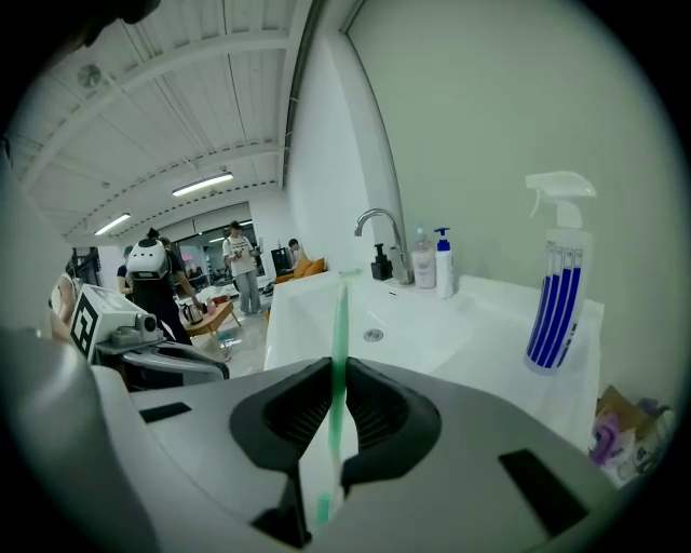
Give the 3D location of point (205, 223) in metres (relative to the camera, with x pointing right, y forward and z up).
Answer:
(-3.656, 3.491, 1.516)

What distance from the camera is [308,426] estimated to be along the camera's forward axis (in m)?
0.07

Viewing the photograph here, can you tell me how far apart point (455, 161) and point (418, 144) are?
20.2 cm

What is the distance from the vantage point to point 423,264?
429mm

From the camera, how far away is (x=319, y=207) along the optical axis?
1.50m

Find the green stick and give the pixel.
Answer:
(337,325)

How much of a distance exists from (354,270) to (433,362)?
0.60 m

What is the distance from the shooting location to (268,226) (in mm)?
3943

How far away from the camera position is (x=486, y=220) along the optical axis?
0.42 metres

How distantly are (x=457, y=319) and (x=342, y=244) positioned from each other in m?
0.95

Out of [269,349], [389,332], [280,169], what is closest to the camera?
[269,349]

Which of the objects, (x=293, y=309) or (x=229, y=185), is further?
(x=229, y=185)

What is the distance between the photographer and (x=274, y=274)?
13.739 feet

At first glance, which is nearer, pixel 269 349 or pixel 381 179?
pixel 269 349

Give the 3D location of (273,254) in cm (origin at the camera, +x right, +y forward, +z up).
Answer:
(-172.6, 391.7, 63.4)

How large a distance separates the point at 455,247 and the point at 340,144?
836 mm

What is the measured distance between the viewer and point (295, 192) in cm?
258.5

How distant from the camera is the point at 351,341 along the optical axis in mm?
520
